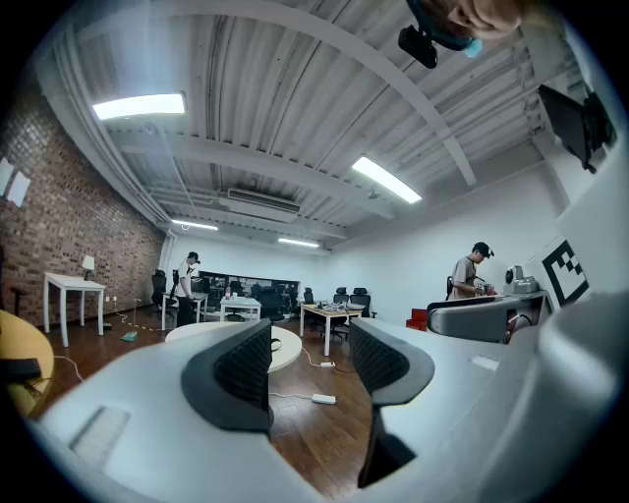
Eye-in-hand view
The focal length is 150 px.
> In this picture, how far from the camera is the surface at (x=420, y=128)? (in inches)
50.3in
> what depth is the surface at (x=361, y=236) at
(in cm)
393.8cm
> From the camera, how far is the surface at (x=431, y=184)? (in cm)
218.6cm
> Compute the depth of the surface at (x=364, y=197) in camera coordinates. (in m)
2.601m
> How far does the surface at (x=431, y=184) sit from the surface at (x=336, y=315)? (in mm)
2944mm
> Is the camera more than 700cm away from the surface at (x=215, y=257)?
No
